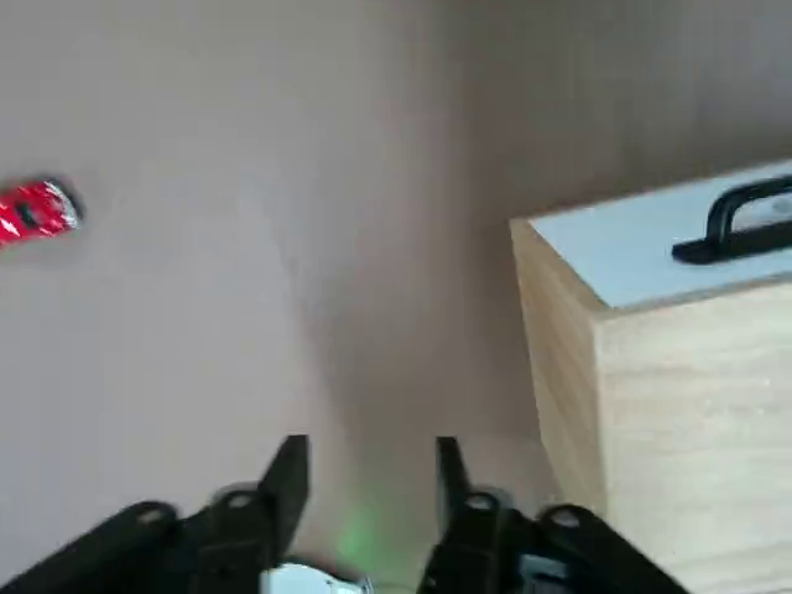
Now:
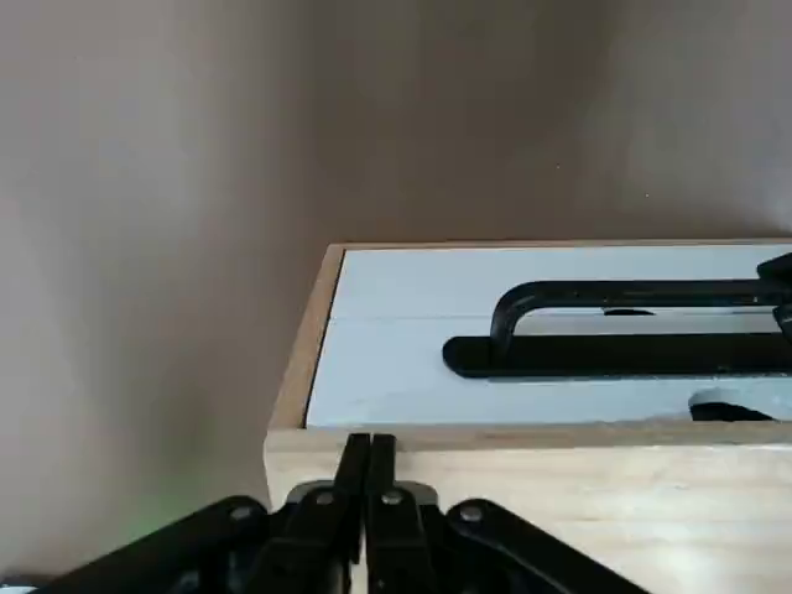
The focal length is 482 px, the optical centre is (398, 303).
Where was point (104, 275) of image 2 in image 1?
[334, 280]
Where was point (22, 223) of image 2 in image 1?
[274, 251]
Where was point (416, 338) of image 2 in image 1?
[643, 252]
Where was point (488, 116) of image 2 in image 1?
[630, 89]
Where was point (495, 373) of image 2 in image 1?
[724, 256]
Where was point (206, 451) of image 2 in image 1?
[418, 419]
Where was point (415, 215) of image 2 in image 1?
[578, 182]
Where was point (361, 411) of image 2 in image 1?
[642, 293]
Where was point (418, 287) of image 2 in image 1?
[615, 227]
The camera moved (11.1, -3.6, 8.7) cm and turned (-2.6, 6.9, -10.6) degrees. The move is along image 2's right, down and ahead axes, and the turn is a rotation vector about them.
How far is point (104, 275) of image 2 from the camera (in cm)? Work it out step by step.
Match in image 1: (334, 280)
Lens distortion: small
Without the rotation = (334, 280) rotated by (2.6, -6.9, 10.6) degrees = (281, 240)
Shift in x = 281 - 104 = 177 px
Pixels from centre = 281 - 398 = -117 px
Depth = (focal length * move right - pixels from centre * move ahead) / shift = (482 * 11.1 - (-117) * 8.7) / 177 = (5350.2 - (-1017.9)) / 177 = 6368.1 / 177 = 36.0 cm
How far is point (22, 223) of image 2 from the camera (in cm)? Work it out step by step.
Match in image 1: (274, 251)
Lens distortion: small
Without the rotation = (274, 251) rotated by (2.6, -6.9, 10.6) degrees = (224, 198)
Shift in x = 224 - 22 = 202 px
Pixels from centre = 224 - 398 = -174 px
Depth = (focal length * move right - pixels from centre * move ahead) / shift = (482 * 11.1 - (-174) * 8.7) / 202 = (5350.2 - (-1513.8)) / 202 = 6864 / 202 = 34.0 cm
